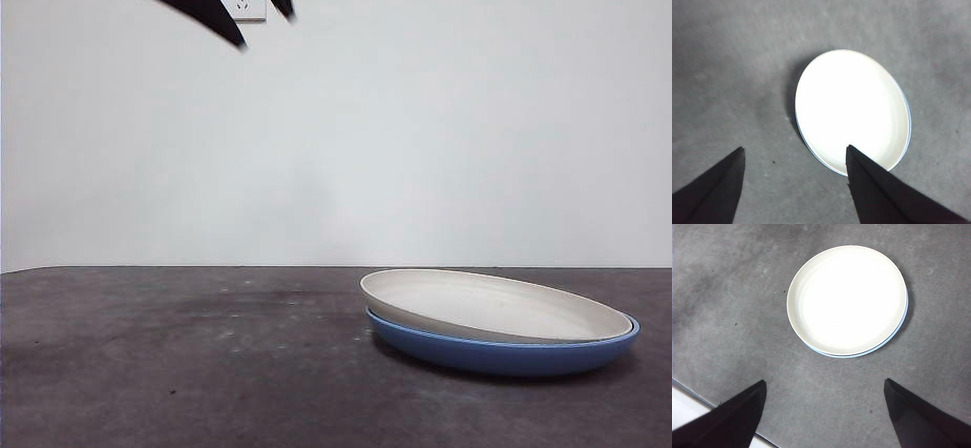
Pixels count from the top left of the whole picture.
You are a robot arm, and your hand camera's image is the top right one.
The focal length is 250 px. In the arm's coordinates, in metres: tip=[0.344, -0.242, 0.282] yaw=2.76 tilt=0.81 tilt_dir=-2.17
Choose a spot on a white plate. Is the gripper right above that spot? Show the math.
White plate: pixel (851, 109)
Where the gripper would land: (756, 189)
Offset right in the image ≈ 0.153 m
Offset up in the image ≈ 0.130 m
Image right, in the arm's axes = (cos(yaw), sin(yaw)) = (cos(2.76), sin(2.76)) = (-0.928, 0.372)
Image up, in the arm's axes = (-sin(yaw), cos(yaw)) = (-0.372, -0.928)
Move = offset right · image right + offset up · image up = 0.153 · (-0.928, 0.372) + 0.130 · (-0.372, -0.928) = (-0.190, -0.064) m
Goal = tip + move = (0.344, -0.242) + (-0.190, -0.064) = (0.154, -0.306) m
Length of the move = √((-0.190)² + (-0.064)²) = 0.200 m
Lined up (within 0.02 m)? 0.200 ≥ 0.02, so no
